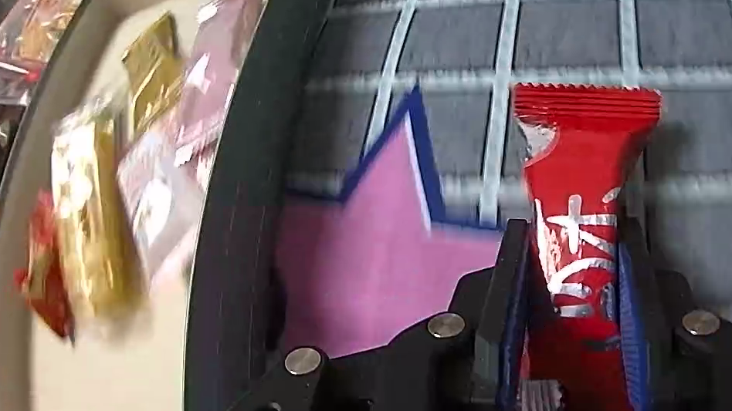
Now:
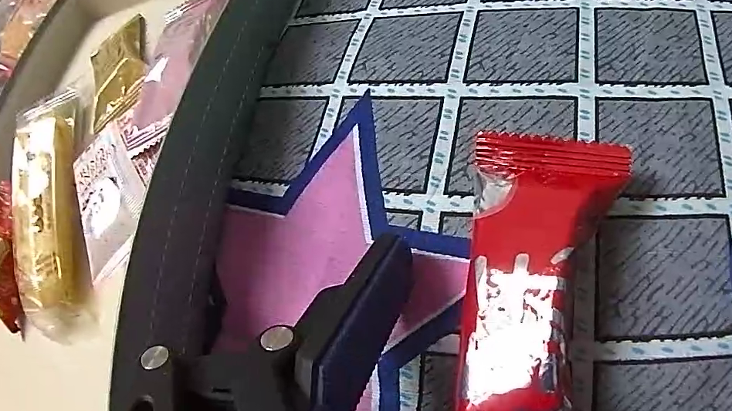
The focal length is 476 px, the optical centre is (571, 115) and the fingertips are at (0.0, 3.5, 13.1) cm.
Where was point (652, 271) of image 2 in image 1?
[697, 238]
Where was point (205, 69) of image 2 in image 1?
[253, 66]
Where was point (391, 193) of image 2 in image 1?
[448, 181]
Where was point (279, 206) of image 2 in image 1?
[337, 199]
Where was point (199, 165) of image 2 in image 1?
[254, 162]
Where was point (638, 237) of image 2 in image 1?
[683, 208]
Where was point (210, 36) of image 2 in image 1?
[255, 32]
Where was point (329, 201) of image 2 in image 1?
[386, 192]
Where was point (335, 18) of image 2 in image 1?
[375, 8]
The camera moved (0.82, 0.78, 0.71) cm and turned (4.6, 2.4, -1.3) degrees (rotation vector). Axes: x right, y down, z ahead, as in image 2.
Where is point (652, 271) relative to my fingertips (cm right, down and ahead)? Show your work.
In image 1: (697, 238)
Lens distortion: too large to triangulate
Depth ≈ 11.6 cm
Right of the camera ≈ 2.1 cm
Down from the camera ≈ 4.0 cm
Offset = (right, down, depth) - fingertips = (2.1, 4.0, 11.6) - (0.0, 3.5, 13.1) = (2.1, 0.5, -1.5) cm
Would closing now pinch that exact spot? maybe
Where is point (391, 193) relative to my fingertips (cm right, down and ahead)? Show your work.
In image 1: (448, 181)
Lens distortion: too large to triangulate
Depth ≈ 12.9 cm
Right of the camera ≈ -5.2 cm
Down from the camera ≈ 2.3 cm
Offset = (right, down, depth) - fingertips = (-5.2, 2.3, 12.9) - (0.0, 3.5, 13.1) = (-5.2, -1.2, -0.2) cm
Would closing now pinch that exact spot? no
